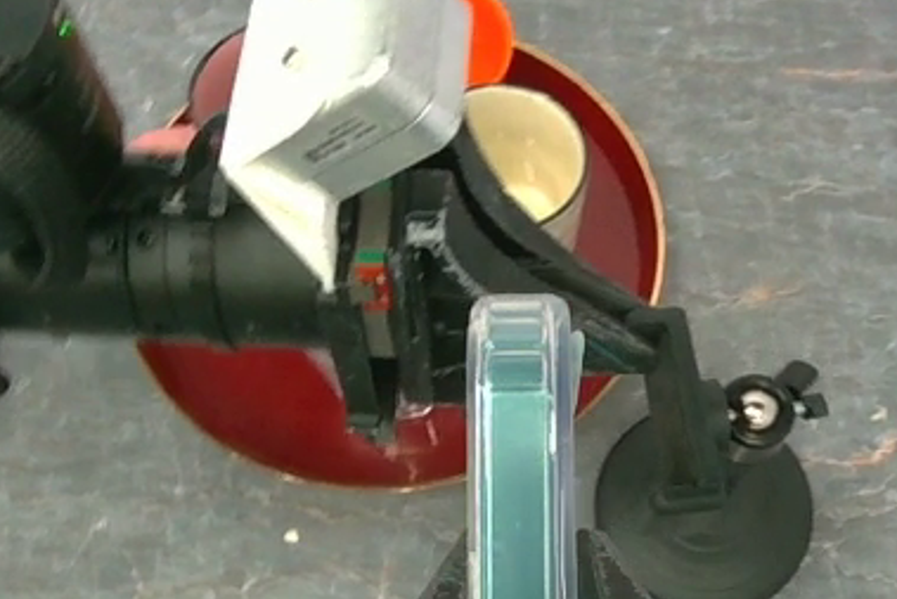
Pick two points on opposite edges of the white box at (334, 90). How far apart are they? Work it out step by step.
Actual size ~ 4.7 cm
Edge pixels: (250, 22), (422, 160)
Size in pixels = sqrt((422 - 250)**2 + (160 - 22)**2) = 221 px
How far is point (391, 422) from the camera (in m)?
0.299
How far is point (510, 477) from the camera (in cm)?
10.1
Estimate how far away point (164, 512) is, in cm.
47.9
